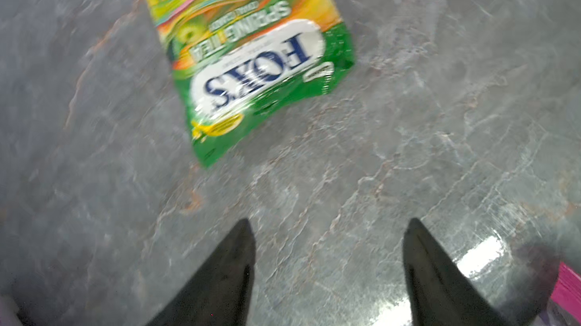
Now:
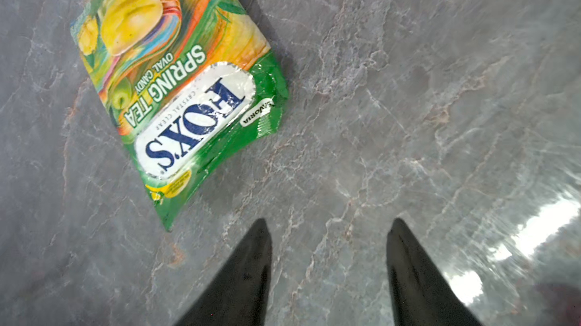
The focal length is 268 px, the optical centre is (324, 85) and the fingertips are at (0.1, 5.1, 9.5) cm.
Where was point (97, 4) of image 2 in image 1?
out of view
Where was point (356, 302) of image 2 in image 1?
[374, 254]
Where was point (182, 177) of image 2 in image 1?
[231, 119]
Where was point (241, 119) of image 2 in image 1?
[304, 74]
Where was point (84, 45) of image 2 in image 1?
out of view
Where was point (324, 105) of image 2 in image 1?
[375, 78]
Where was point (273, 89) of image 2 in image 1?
[337, 55]
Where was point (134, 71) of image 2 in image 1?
[214, 10]
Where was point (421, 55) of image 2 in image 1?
[463, 52]
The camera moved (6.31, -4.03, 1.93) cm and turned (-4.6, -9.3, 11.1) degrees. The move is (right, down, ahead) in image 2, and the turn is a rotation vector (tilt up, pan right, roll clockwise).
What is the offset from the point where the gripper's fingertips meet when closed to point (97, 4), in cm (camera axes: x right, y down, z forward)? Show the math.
Same point in image 1: out of view, so can't triangulate
Depth by eye ≈ 17.9 cm
Right of the camera ≈ -15.3 cm
Down from the camera ≈ -5.0 cm
From the fingertips = (right, down, depth) - fingertips = (-15.3, -5.0, 17.9) - (0.1, 5.1, 9.5) = (-15.4, -10.1, 8.4) cm
If I closed now, would that point be between the fingertips? no
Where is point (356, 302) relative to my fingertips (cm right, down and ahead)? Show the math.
Same point in image 1: (374, 254)
Lens distortion: small
Without the rotation = (374, 254) rotated by (4.6, 9.3, -11.1) degrees = (448, 217)
Parallax in x = 448 - 356 = 92 px
Pixels from centre = 448 - 324 = 124 px
Depth = (focal length · move right - pixels from centre · move ahead) / parallax = (268 · 6.31 - 124 · 1.93) / 92 = (1691.08 - 239.32) / 92 = 1451.76 / 92 = 15.8 cm
Right of the camera ≈ 1.9 cm
Down from the camera ≈ 12.0 cm
From the fingertips = (right, down, depth) - fingertips = (1.9, 12.0, 15.8) - (0.1, 5.1, 9.5) = (1.8, 6.9, 6.3) cm
If I closed now, would that point be between the fingertips? no
